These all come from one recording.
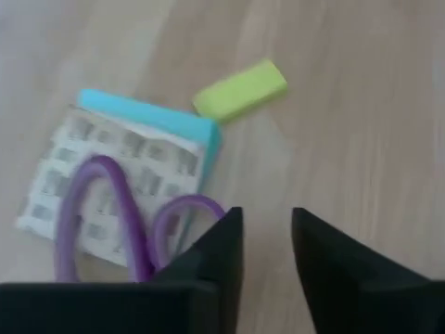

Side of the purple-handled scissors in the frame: left.
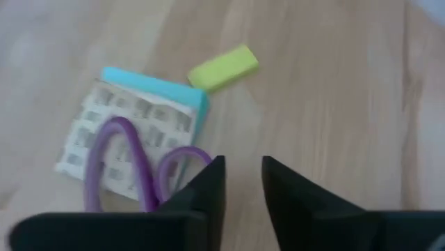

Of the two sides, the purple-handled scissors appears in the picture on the left.
